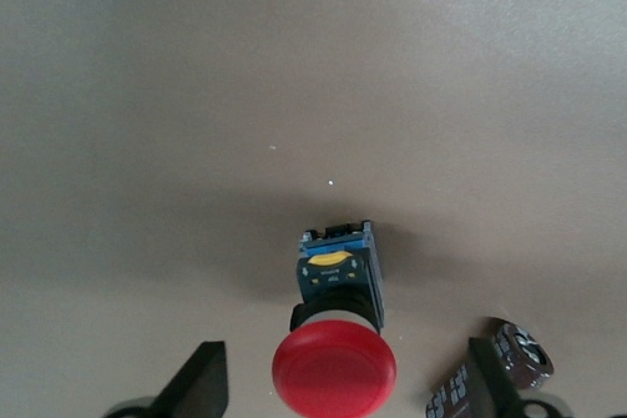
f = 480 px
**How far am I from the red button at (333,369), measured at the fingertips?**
0.020 m.

